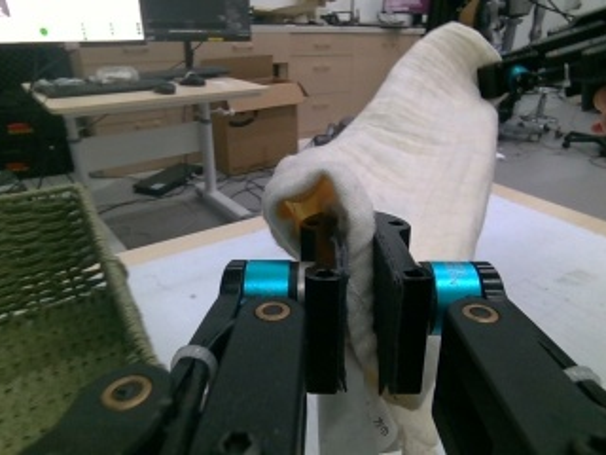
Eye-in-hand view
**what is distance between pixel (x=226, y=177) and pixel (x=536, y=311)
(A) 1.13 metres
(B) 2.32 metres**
B

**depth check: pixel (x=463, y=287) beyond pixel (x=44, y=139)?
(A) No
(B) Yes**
A

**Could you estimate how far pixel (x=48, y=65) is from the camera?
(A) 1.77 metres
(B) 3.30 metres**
A

